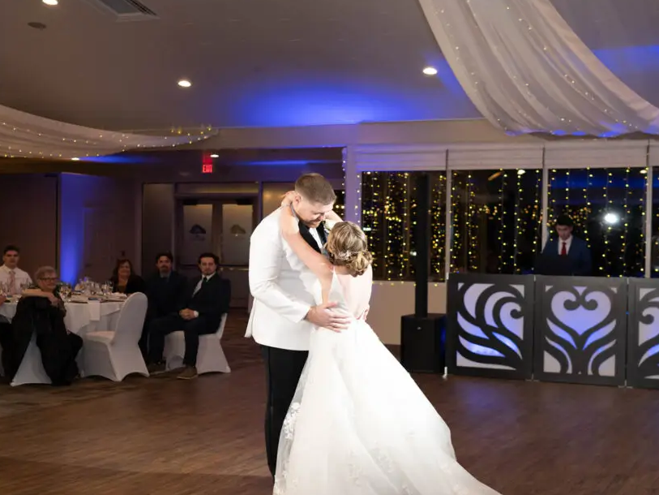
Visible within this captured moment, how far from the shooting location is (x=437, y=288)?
36.9ft

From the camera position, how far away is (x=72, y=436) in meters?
5.73

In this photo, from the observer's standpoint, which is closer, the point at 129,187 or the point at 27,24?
the point at 27,24

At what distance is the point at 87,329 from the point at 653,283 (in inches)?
210

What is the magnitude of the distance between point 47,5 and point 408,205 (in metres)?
5.34

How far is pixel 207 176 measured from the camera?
660 inches

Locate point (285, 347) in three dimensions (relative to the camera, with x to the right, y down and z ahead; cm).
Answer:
(-21, 48, 417)

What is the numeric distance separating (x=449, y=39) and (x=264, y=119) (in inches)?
233

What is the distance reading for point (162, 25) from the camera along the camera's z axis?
8.35 metres

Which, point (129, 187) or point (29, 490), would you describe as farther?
point (129, 187)

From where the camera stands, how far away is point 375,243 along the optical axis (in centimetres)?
1184

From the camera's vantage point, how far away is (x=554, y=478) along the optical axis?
189 inches

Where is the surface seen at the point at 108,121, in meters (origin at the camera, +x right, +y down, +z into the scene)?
(-2.96, -1.69, 11.80)

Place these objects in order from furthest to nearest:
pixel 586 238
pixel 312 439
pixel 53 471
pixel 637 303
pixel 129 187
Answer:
pixel 129 187 → pixel 586 238 → pixel 637 303 → pixel 53 471 → pixel 312 439

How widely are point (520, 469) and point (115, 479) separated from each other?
226 cm

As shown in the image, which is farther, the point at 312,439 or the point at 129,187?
the point at 129,187

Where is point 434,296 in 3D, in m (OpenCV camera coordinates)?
(1.35, 0.63, 11.25)

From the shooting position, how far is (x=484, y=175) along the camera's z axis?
441 inches

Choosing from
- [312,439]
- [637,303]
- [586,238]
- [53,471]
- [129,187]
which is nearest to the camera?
[312,439]

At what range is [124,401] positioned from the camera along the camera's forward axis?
703 centimetres

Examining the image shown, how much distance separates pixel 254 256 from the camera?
4.12 m

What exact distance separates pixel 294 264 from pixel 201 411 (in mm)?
2896

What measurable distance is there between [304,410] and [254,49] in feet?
18.4
